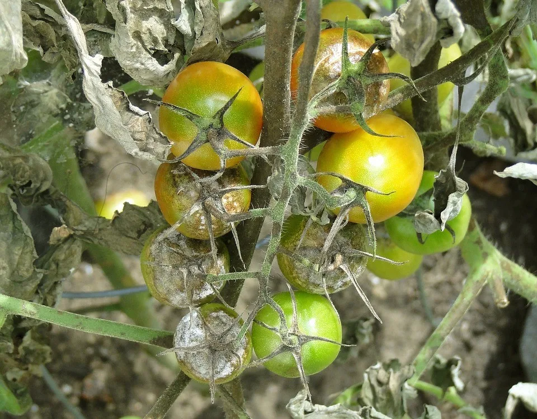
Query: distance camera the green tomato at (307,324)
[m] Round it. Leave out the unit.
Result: 0.28
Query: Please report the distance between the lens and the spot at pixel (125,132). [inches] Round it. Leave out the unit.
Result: 10
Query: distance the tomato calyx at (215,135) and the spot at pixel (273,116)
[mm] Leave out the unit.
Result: 28
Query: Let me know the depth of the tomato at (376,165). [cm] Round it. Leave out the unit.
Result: 26
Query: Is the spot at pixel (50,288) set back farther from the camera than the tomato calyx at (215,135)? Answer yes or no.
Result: Yes
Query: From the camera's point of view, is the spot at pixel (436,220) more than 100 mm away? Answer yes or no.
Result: Yes
